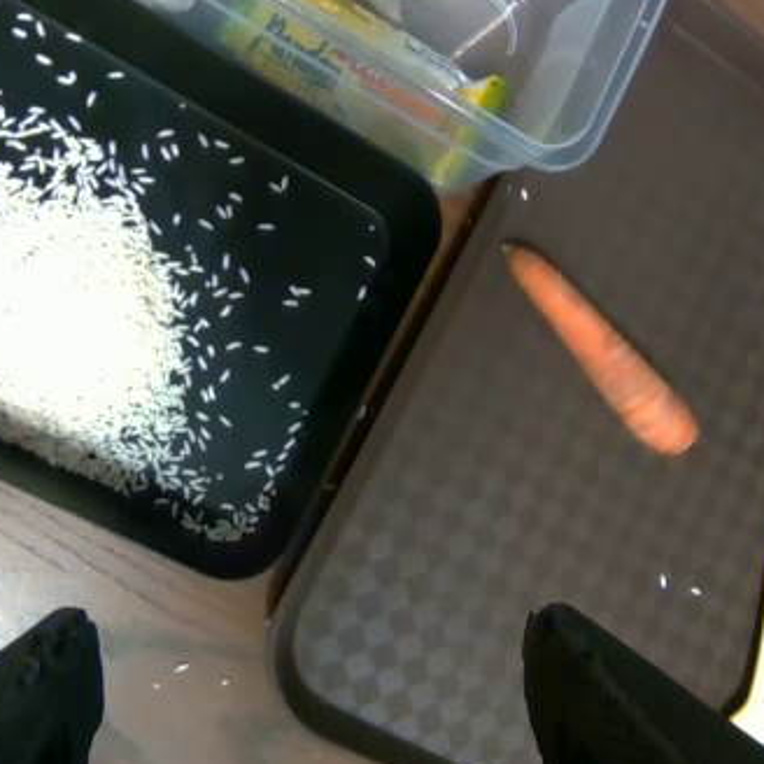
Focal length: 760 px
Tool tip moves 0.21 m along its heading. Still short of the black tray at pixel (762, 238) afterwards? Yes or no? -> Yes
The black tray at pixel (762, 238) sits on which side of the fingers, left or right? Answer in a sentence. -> I'd say right.
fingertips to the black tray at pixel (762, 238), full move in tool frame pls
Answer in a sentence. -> Move 0.243 m to the right, 0.037 m down and 0.322 m forward.
